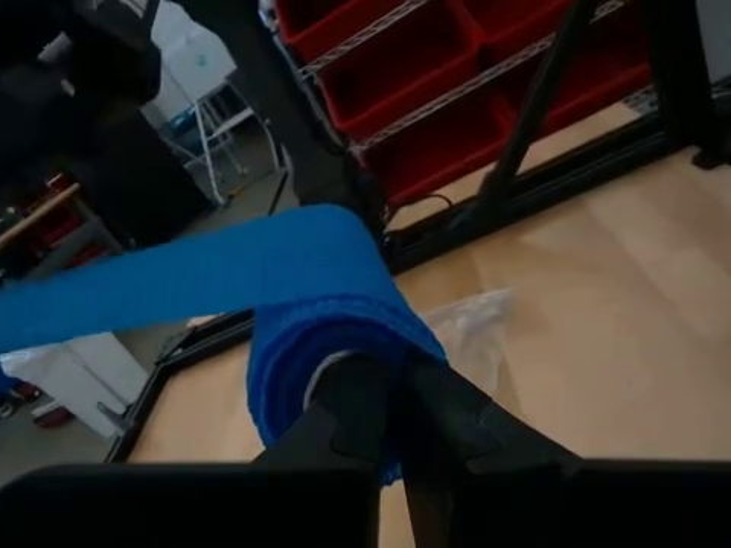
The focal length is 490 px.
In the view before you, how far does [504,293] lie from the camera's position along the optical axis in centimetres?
47.6

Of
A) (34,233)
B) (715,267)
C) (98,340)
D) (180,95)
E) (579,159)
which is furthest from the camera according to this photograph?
(180,95)

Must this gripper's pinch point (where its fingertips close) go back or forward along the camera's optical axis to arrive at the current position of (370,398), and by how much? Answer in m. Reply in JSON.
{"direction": "back", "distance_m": 0.034}

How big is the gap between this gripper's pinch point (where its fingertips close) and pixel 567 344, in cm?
32.6

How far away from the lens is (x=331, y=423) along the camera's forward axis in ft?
0.22

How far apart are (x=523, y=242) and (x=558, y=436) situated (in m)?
0.24

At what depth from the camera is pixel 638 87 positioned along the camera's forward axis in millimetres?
1679

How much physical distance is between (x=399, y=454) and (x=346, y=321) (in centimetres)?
2.7

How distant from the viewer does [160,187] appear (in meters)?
4.47

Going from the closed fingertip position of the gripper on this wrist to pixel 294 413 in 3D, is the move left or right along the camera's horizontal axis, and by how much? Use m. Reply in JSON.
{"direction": "left", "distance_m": 0.020}

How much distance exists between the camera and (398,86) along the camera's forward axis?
182.6 centimetres

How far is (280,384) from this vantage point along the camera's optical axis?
0.10 m

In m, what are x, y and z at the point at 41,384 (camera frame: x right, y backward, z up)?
(-1.454, -2.131, -0.496)

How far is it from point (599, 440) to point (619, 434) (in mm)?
12

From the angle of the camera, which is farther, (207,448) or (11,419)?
(11,419)

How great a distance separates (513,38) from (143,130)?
3.70 meters

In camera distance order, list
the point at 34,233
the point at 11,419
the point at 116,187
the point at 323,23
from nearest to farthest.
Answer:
the point at 323,23 < the point at 11,419 < the point at 34,233 < the point at 116,187

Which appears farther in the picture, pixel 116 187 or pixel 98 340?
pixel 116 187

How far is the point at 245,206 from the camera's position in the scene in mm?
4219

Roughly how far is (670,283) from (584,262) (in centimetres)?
8.0

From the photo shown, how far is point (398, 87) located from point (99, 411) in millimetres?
2007

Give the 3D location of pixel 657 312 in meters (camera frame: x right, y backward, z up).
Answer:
(0.218, -0.376, -0.029)

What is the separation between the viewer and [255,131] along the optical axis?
16.784 ft

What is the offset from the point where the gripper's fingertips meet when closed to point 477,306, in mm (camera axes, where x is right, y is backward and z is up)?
(102, -369, -12)

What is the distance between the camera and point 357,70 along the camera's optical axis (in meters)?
1.81

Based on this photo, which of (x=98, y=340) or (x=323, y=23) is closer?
(x=323, y=23)

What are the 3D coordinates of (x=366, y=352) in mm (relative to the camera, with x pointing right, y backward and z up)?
(0, -95, -15)
